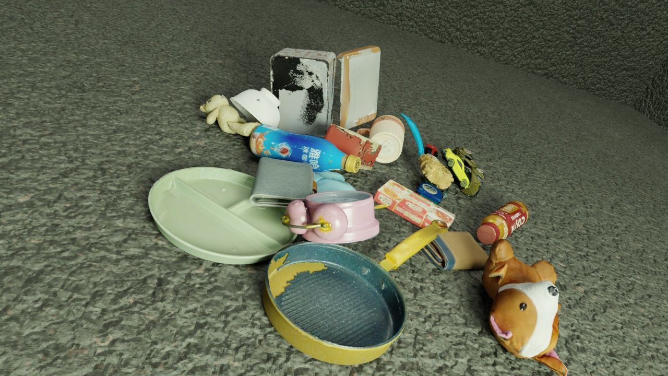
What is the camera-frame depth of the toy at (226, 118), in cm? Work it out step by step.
Edges: (205, 102), (249, 136)
Real size across the line of sight ≈ 11.3 cm
Size in pixels = sqrt((249 - 205)^2 + (136 - 102)^2) = 56 px
Focal length ≈ 480 px
Distance from the camera = focal length * real size / size in pixels = 480 * 11.3 / 56 = 96.9 cm
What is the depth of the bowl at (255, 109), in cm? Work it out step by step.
Edges: (229, 99), (279, 111)
Real size across the line of sight ≈ 10.8 cm
Size in pixels = sqrt((279 - 229)^2 + (111 - 99)^2) = 51 px
Distance from the camera = focal length * real size / size in pixels = 480 * 10.8 / 51 = 101.6 cm
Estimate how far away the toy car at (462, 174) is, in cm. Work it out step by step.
Edges: (449, 148), (474, 196)
Real size across the line of sight ≈ 12.9 cm
Size in pixels = sqrt((474 - 449)^2 + (196 - 148)^2) = 54 px
Distance from the camera = focal length * real size / size in pixels = 480 * 12.9 / 54 = 114.7 cm
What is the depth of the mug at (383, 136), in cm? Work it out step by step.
Edges: (375, 119), (398, 158)
Real size across the line of sight ≈ 10.6 cm
Size in pixels = sqrt((398 - 375)^2 + (158 - 119)^2) = 45 px
Distance from the camera = focal length * real size / size in pixels = 480 * 10.6 / 45 = 113.1 cm
